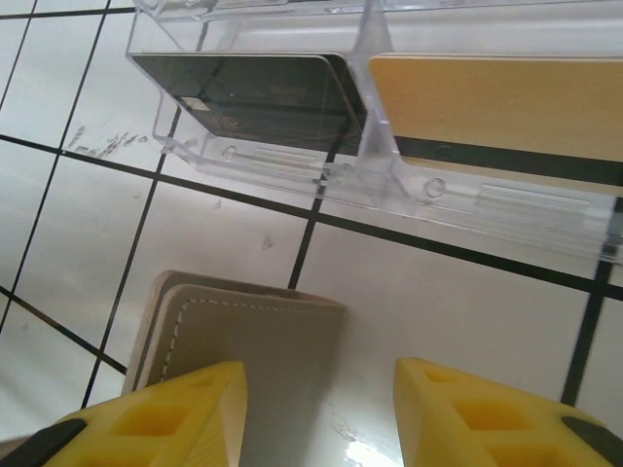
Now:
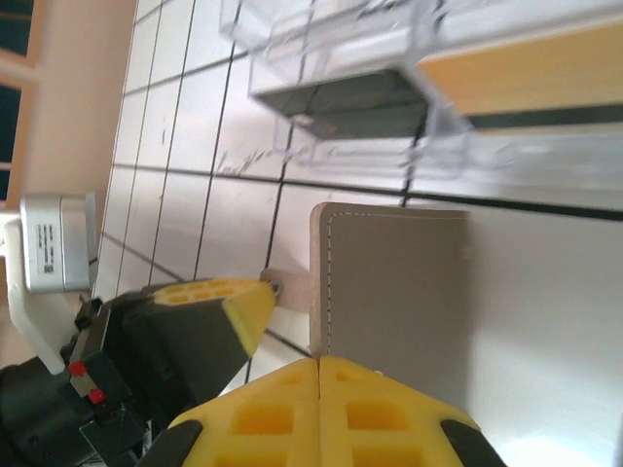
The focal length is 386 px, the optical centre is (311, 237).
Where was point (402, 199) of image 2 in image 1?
[307, 223]
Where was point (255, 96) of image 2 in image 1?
[135, 60]
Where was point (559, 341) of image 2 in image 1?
hidden
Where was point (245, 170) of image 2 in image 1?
[108, 154]
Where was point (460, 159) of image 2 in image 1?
[384, 186]
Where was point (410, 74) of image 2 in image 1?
[355, 72]
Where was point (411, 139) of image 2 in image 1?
[328, 153]
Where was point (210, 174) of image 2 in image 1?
[57, 151]
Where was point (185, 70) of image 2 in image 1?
[36, 11]
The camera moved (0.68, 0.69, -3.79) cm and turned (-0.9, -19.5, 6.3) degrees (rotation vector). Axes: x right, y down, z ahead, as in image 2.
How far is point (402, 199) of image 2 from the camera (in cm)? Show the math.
Match in image 1: (307, 223)
Lens distortion: small
Corrected for the turn = (307, 223) rotated by (0.9, 19.5, -6.3) degrees = (441, 209)
Disparity in x = 441 - 402 = 39 px
Pixels from centre = 441 - 311 = 130 px
Depth = (focal length × move right - pixels from centre × move ahead) / disparity = (386 × 0.68 - 130 × (-3.79)) / 39 = (262.48 - (-492.7)) / 39 = 755.18 / 39 = 19.4 cm
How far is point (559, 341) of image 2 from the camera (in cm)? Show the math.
Match in image 1: hidden, so can't triangulate
Estimated depth ≈ 13.5 cm
